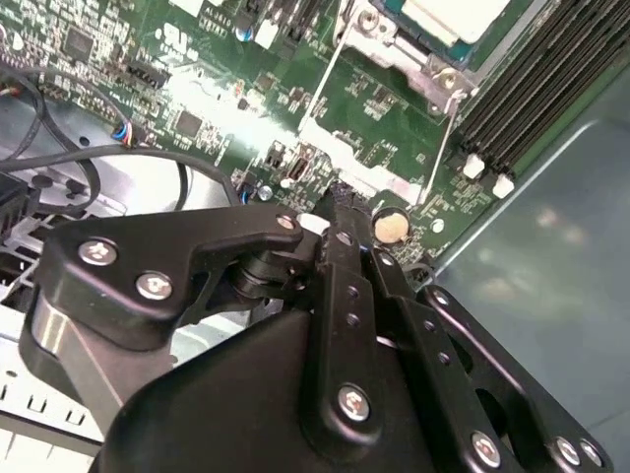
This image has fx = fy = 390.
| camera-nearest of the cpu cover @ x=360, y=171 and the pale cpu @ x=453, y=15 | The pale cpu. |
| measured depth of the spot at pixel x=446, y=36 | 168 millimetres. |
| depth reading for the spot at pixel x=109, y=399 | 60 millimetres. |
